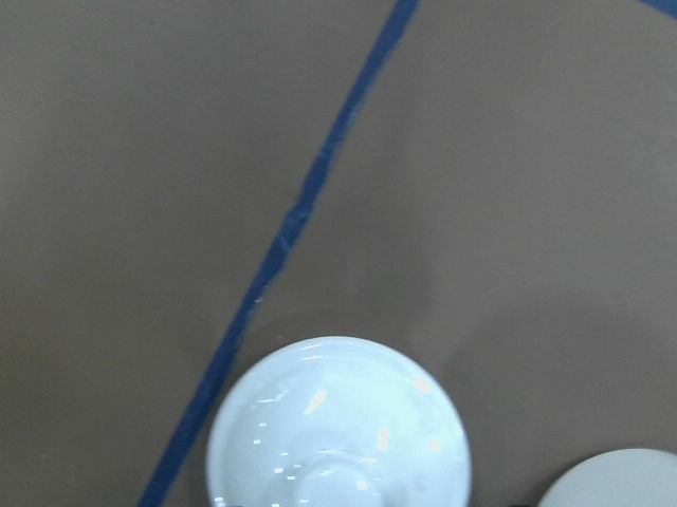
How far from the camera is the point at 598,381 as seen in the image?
0.702 feet

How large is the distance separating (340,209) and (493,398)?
0.11 m

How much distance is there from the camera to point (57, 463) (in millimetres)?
213

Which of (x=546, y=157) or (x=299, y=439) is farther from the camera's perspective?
(x=546, y=157)

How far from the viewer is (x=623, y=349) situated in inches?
8.44

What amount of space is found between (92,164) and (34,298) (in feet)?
0.21

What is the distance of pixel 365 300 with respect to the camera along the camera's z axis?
0.22m

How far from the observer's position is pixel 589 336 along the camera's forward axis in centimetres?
21.5

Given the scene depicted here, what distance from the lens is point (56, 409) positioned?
214 millimetres

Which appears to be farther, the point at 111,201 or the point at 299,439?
the point at 111,201

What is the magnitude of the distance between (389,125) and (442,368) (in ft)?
0.36

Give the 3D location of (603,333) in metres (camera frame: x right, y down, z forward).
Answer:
(0.116, 0.034, 0.215)

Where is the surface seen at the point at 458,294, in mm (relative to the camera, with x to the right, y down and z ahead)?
(52, 17, 216)

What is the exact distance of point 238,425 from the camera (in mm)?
200

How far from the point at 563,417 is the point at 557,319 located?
0.140 ft

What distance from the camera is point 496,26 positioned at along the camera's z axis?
0.22 metres

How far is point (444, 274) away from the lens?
216 millimetres

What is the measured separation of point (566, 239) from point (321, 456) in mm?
140

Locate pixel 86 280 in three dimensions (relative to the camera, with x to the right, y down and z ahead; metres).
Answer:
(-0.111, 0.011, 0.217)

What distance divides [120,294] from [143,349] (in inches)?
1.04
